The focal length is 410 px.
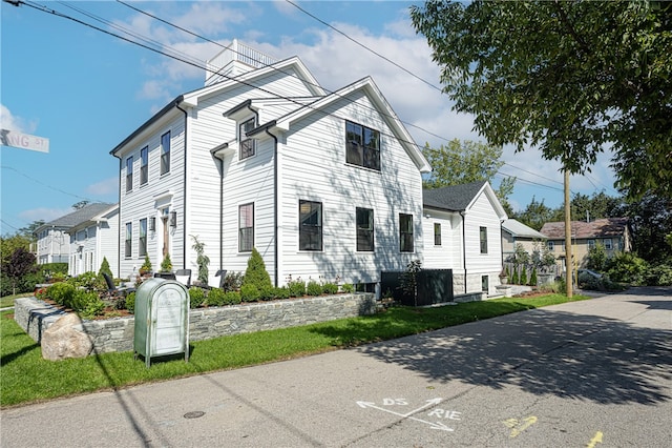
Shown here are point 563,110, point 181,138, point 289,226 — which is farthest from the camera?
point 181,138

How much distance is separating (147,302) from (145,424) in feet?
8.82

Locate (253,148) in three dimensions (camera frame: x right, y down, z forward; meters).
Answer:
(-3.01, -2.74, 14.99)

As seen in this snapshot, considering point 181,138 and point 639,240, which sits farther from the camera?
point 639,240

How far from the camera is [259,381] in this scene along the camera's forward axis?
6.48m

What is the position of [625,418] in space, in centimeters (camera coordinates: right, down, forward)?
(338, 226, 480)

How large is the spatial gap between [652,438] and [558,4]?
5526mm

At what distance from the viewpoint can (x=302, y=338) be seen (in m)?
9.62

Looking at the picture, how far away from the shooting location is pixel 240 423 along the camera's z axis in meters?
4.72

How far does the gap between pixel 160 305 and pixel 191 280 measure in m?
8.20

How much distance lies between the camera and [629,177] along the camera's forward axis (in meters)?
6.16

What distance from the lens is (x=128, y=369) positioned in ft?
22.4

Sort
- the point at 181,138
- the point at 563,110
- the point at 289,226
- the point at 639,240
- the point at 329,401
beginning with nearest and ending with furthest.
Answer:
the point at 329,401
the point at 563,110
the point at 289,226
the point at 181,138
the point at 639,240

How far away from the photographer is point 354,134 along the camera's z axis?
16.3m

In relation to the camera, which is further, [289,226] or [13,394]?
[289,226]

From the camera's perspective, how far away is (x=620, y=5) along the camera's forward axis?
5.46 meters

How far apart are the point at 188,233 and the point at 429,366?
10840mm

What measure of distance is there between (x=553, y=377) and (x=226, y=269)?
1166 centimetres

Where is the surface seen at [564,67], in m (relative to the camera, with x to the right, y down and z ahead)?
(3.74, -2.55, 6.73)

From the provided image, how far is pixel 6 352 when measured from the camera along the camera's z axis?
27.0 feet

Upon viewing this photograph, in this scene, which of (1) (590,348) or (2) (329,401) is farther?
(1) (590,348)

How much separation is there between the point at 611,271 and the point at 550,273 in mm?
8522

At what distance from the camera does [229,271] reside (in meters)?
15.2
